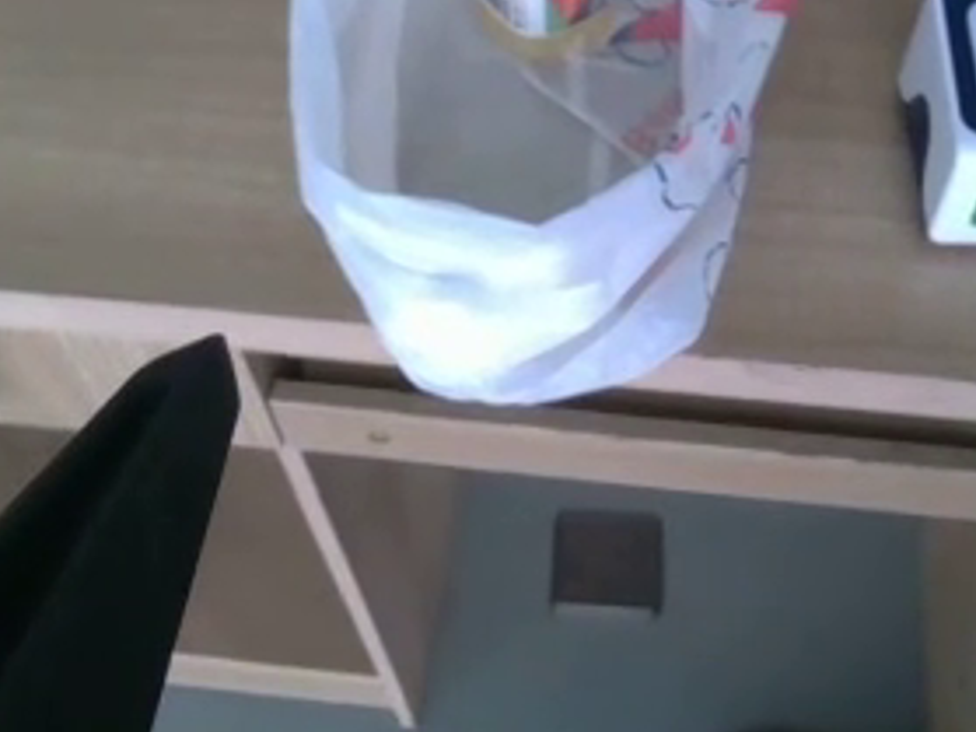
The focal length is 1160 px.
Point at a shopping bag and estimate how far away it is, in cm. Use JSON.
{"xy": [512, 117], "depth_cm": 55.6}
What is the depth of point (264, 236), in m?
0.522
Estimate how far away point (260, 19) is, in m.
0.601
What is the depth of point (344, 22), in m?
0.465
